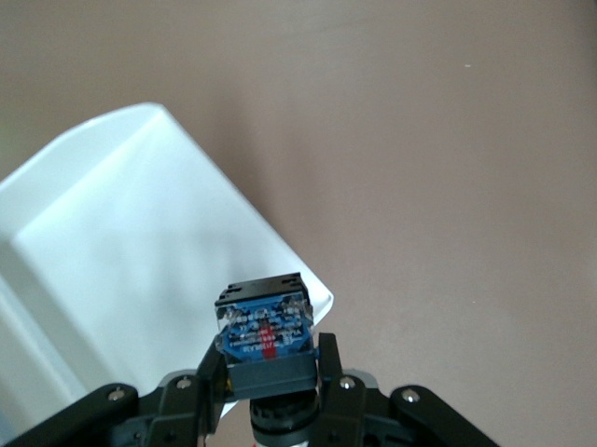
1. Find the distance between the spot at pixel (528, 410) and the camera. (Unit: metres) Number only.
0.430
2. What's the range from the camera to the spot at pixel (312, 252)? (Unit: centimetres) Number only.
47.0
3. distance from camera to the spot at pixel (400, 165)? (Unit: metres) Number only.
0.479
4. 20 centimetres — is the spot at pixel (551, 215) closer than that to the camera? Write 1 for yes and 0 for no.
0
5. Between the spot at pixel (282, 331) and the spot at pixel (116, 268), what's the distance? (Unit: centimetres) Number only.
27.5
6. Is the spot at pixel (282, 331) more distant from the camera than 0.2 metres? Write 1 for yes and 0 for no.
0
